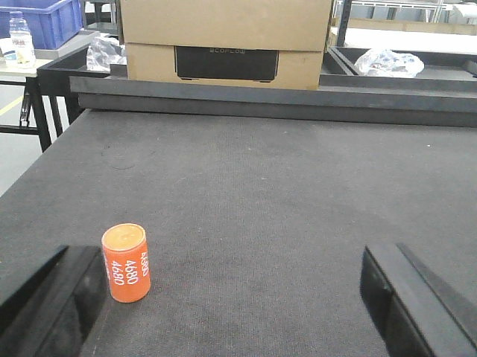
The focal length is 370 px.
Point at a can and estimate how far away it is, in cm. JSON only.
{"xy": [124, 245], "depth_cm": 38.4}
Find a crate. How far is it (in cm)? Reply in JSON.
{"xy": [54, 20], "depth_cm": 141.5}
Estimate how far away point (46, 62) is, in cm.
137.0
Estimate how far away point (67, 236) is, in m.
0.510
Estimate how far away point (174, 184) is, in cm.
63.1
